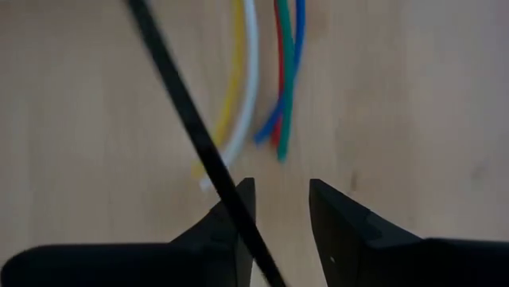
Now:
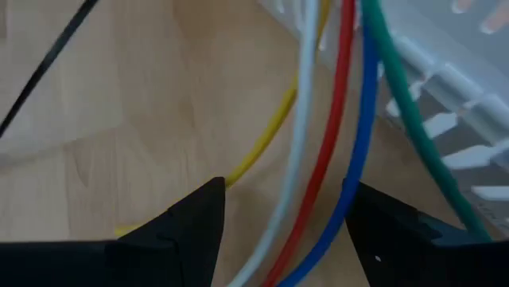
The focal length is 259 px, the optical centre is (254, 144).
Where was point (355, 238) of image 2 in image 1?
on the gripper
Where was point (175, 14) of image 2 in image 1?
out of view
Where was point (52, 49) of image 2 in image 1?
out of view
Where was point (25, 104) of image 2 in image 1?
out of view
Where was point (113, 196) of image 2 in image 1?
out of view
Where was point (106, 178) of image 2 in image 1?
out of view
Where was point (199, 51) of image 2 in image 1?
out of view
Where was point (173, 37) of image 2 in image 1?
out of view
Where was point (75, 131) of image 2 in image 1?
out of view
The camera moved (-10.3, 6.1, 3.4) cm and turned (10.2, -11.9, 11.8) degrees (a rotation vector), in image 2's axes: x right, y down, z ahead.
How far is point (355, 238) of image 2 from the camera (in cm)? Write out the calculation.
Same point in image 1: it moves with the camera, so can't triangulate
Depth ~ 9.0 cm
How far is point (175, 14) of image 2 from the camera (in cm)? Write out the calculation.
Same point in image 1: out of view, so can't triangulate
Depth ~ 17.1 cm
